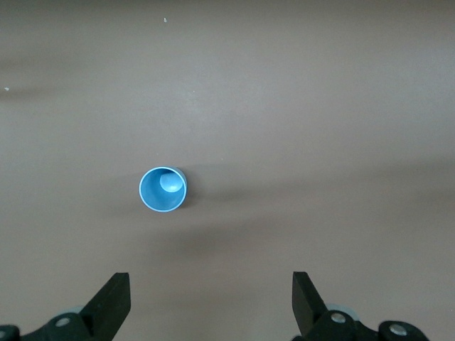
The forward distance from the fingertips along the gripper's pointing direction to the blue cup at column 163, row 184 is 396 millimetres.
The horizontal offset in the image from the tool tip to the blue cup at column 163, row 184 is 124 millimetres to the left.
